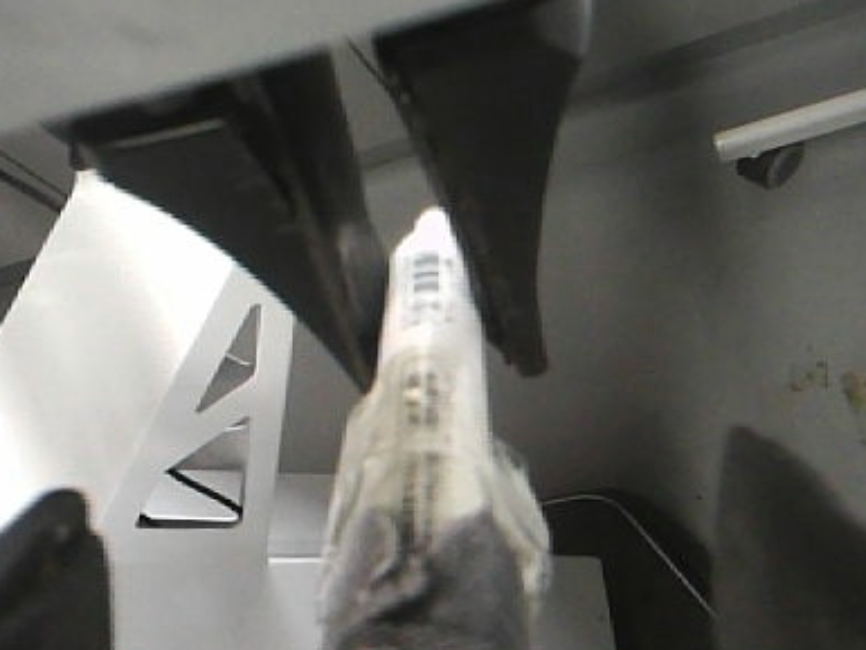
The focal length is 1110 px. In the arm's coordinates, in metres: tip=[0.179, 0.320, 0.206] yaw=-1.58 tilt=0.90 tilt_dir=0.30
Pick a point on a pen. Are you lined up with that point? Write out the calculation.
Pen: at (426, 376)
Going straight down, the gripper lands at: (424, 561)
Offset right in the image: about -0.006 m
Offset up in the image: about 0.028 m
Image right, in the arm's axes = (cos(yaw), sin(yaw)) = (cos(-1.58), sin(-1.58)) = (-0.009, -1.000)
Image up, in the arm's axes = (-sin(yaw), cos(yaw)) = (1.000, -0.009)
Move = offset right * image right + offset up * image up = -0.006 * (-0.009, -1.000) + 0.028 * (1.000, -0.009) = (0.028, 0.006) m
Goal = tip + move = (0.179, 0.320) + (0.028, 0.006) = (0.207, 0.326) m
Length of the move = sqrt(0.028^2 + 0.006^2) = 0.029 m
Lined up (within 0.02 m)? 0.029 >= 0.02, so no
